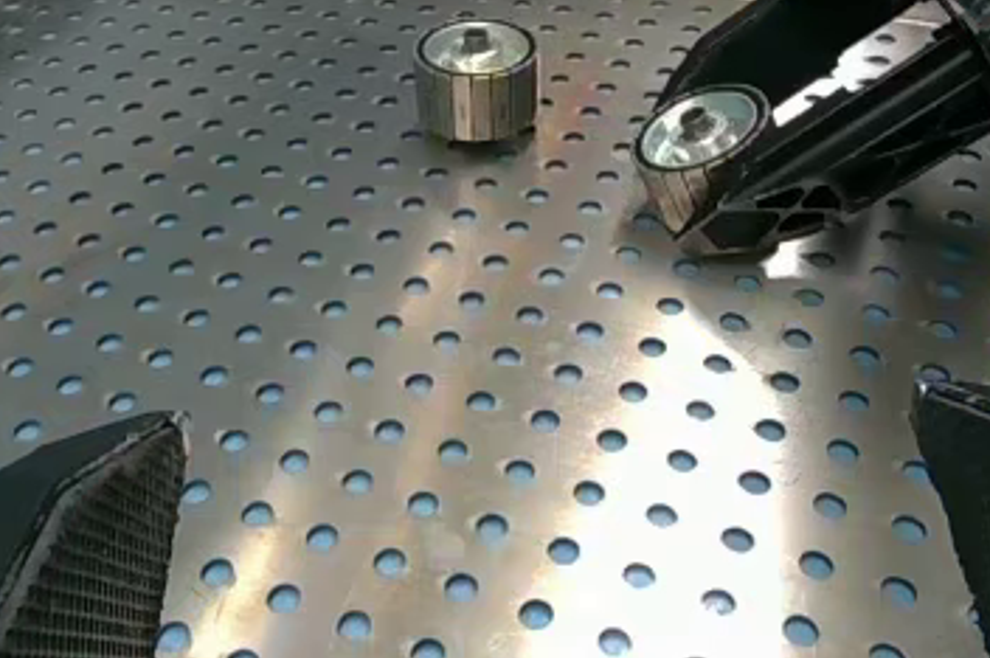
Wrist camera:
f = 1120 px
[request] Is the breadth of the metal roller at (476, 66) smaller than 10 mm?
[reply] Nope
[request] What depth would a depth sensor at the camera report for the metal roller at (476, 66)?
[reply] About 300 mm
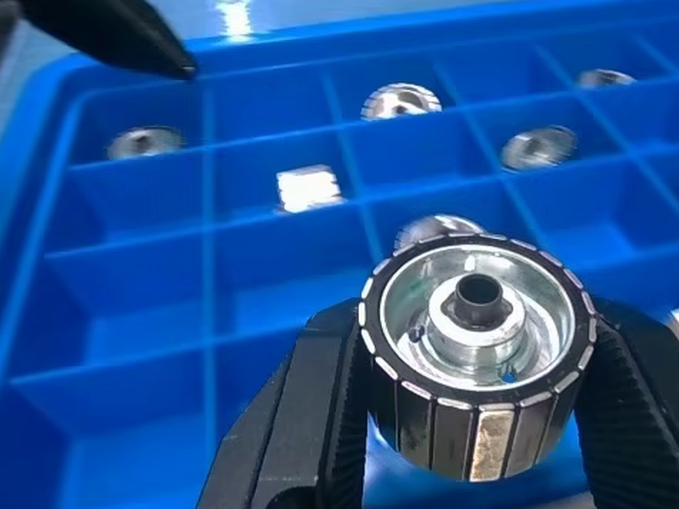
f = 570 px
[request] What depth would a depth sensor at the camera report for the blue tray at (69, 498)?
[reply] About 149 mm
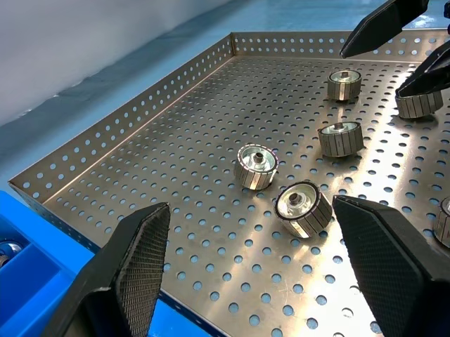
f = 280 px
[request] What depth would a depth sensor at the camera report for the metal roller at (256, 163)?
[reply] About 274 mm
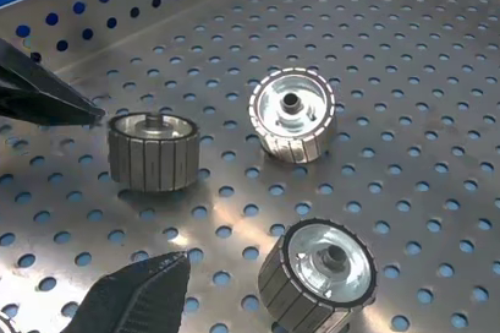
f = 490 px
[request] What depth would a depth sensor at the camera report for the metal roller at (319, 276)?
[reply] About 168 mm
